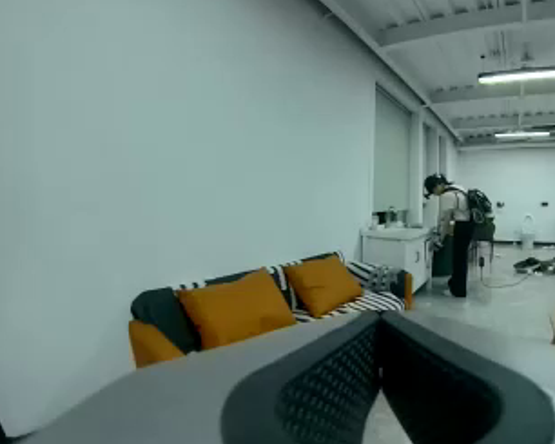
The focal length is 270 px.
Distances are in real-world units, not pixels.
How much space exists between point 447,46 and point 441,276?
114.93 inches

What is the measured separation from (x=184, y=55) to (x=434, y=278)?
3551mm

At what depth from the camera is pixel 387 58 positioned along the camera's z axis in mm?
2364

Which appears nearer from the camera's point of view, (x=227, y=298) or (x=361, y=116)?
(x=227, y=298)

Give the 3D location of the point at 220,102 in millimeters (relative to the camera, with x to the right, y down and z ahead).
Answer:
(-343, -642, 1502)

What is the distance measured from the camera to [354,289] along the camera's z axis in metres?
1.86

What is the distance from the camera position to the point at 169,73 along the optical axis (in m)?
1.30

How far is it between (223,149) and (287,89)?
0.65 meters

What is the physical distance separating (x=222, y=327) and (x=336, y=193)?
1421mm

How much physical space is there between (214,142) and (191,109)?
210 millimetres

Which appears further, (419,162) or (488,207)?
(419,162)

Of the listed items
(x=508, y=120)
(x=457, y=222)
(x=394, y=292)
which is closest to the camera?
(x=394, y=292)

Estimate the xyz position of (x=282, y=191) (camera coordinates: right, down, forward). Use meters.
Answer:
(0.026, -0.203, 1.864)

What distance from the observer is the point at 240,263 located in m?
1.69

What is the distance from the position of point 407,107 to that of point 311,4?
7.464ft

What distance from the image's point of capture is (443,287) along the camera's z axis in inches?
113.33

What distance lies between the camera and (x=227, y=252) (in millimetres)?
1630

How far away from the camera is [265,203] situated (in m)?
1.78

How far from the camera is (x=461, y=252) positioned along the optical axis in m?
2.43

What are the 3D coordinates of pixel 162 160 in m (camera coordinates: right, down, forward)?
(-0.557, -0.277, 1.349)

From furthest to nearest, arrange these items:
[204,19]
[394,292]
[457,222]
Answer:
[457,222] → [394,292] → [204,19]

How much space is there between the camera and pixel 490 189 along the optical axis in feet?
13.65

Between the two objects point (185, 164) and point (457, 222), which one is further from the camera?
point (457, 222)
